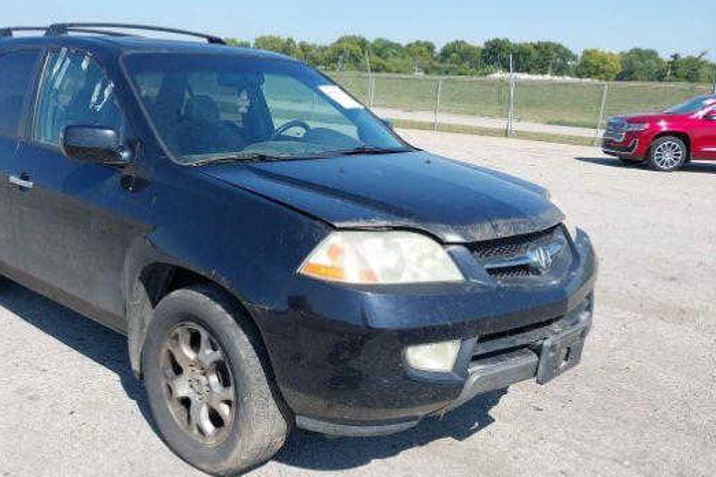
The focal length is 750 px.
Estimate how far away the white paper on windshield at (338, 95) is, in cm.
449.2
